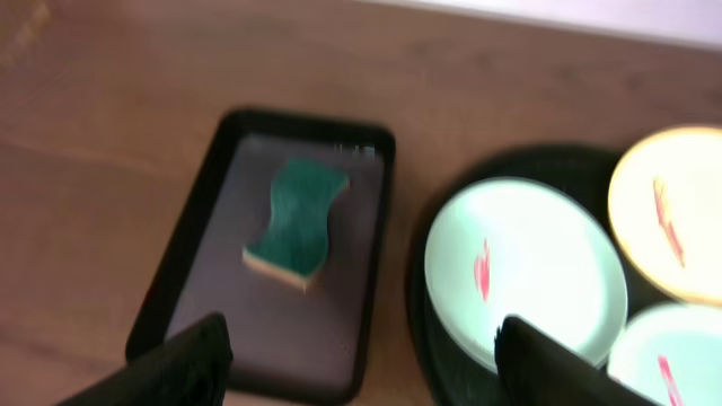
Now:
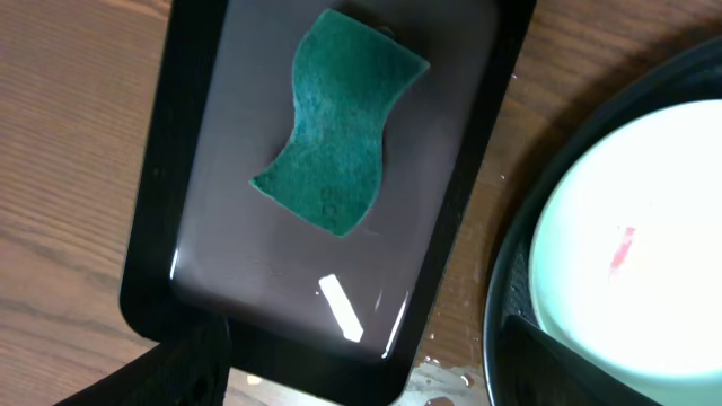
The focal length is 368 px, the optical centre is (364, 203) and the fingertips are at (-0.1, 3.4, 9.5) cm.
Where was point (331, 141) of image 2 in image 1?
[296, 222]
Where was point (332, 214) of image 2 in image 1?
[299, 263]
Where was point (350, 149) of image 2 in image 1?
[308, 225]
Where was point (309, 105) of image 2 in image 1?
[281, 204]
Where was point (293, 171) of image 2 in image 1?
[273, 241]
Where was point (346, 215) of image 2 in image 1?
[309, 263]
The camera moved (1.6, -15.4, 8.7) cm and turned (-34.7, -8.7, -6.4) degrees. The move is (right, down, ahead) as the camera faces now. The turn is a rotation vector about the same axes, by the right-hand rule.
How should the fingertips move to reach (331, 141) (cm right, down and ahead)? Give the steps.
Same point in image 1: (296, 222)
Lens distortion: small
Without the rotation = (296, 222) rotated by (34.7, 8.7, 6.4) degrees = (360, -29)
Disparity in y = -29 - 141 = -170 px
Pixels from centre = -29 - 203 = -232 px
Depth = (focal length * move down - pixels from centre * move ahead) / disparity = (368 * (-15.4) - (-232) * 8.7) / (-170) = (-5667.2 - (-2018.4)) / (-170) = -3648.8 / (-170) = 21.5 cm
Right of the camera = (x - centre x) * depth / focal length = (331 - 364) * 21.5 / 368 = -1.9 cm
Down from the camera = (y - centre y) * depth / focal length = (141 - 203) * 21.5 / 368 = -3.6 cm
From the fingertips = (right, down, depth) - fingertips = (-1.9, -3.6, 21.5) - (-0.1, 3.4, 9.5) = (-1.8, -7.0, 12.0) cm
Is that point where the fingertips would close? no
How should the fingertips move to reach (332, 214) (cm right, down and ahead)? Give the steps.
Same point in image 1: (299, 263)
Lens distortion: small
Without the rotation = (299, 263) rotated by (34.7, 8.7, 6.4) degrees = (360, 24)
Disparity in y = 24 - 214 = -190 px
Pixels from centre = 24 - 203 = -179 px
Depth = (focal length * move down - pixels from centre * move ahead) / disparity = (368 * (-15.4) - (-179) * 8.7) / (-190) = (-5667.2 - (-1557.3)) / (-190) = -4109.9 / (-190) = 21.6 cm
Right of the camera = (x - centre x) * depth / focal length = (332 - 364) * 21.6 / 368 = -1.9 cm
Down from the camera = (y - centre y) * depth / focal length = (214 - 203) * 21.6 / 368 = 0.6 cm
From the fingertips = (right, down, depth) - fingertips = (-1.9, 0.6, 21.6) - (-0.1, 3.4, 9.5) = (-1.8, -2.8, 12.1) cm
Is that point where the fingertips would close? no
